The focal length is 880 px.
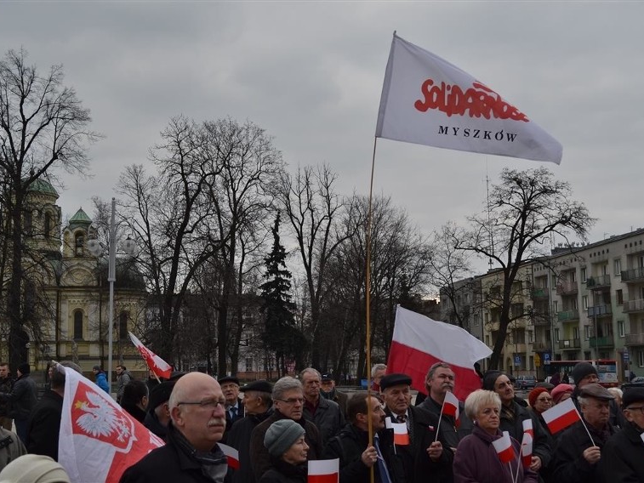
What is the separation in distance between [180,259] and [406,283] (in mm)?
17005

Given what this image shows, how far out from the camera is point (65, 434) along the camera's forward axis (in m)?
5.50

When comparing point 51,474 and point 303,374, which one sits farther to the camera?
point 303,374

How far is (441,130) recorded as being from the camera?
8742 millimetres

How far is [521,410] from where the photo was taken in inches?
333

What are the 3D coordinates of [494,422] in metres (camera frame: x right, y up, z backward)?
(1.33, -1.40, -6.79)

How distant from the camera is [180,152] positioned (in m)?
43.2

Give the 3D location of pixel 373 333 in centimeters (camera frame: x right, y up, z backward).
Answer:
(345, -614, -5833)

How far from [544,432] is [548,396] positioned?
1.21 metres

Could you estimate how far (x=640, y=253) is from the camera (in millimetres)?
71821

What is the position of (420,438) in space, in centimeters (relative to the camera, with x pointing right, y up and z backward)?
(85, -170, -759)

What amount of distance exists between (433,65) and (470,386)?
11.2 feet

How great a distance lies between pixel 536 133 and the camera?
870cm

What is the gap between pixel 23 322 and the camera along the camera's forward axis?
32.4 m

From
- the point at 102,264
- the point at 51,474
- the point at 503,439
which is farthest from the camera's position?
the point at 102,264

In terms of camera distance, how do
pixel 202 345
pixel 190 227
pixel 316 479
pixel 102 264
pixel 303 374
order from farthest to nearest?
pixel 102 264, pixel 202 345, pixel 190 227, pixel 303 374, pixel 316 479

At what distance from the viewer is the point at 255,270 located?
156 ft

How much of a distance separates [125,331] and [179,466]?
76.1m

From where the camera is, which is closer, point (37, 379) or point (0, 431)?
point (0, 431)

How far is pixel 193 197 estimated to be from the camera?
4265 centimetres

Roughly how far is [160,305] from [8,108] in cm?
1294

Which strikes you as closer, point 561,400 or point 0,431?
point 0,431

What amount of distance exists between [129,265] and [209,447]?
128ft
